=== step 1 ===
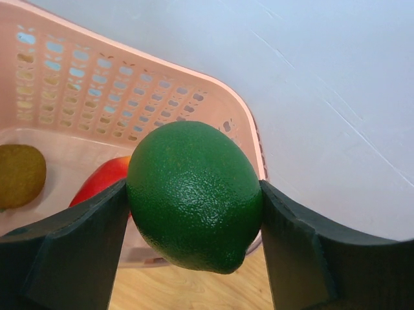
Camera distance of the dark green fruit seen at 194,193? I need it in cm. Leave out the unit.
10.7

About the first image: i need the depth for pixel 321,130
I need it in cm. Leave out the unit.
31.0

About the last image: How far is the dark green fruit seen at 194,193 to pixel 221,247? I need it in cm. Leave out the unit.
2.5

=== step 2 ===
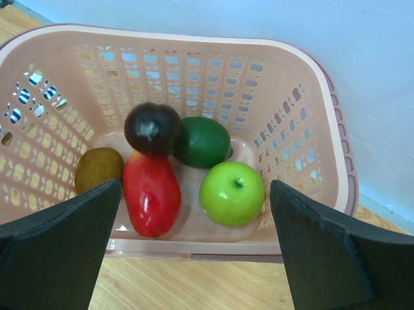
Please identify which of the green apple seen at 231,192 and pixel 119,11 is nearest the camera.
green apple seen at 231,192

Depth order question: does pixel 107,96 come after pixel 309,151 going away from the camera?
yes

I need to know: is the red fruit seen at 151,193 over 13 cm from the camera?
yes

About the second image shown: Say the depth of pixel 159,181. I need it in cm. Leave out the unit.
28.1

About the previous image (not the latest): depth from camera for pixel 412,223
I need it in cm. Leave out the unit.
35.9

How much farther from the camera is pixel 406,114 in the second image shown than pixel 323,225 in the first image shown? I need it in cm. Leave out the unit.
16.3

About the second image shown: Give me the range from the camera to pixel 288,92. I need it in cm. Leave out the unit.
26.3

